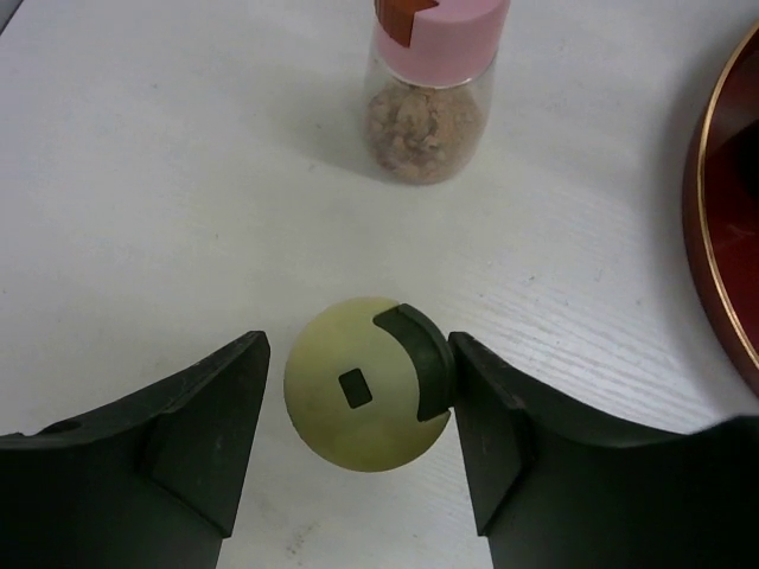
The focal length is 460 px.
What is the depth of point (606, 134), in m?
0.248
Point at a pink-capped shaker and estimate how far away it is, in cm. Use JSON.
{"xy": [433, 95], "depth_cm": 17.9}
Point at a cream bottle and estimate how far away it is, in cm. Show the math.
Pixel: (356, 403)
Opposite edges: (370, 298), (370, 471)
Span in the image = 471 − 298 = 173 px
Real span ≈ 4.8 cm
Depth = focal length × real span ÷ span in the image = 460 × 4.8 ÷ 173 = 12.8 cm
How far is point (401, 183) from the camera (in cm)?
24.7
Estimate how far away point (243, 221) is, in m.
0.246
